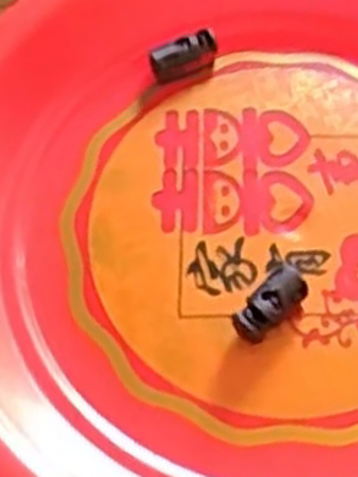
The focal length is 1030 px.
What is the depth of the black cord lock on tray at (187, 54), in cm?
40.7
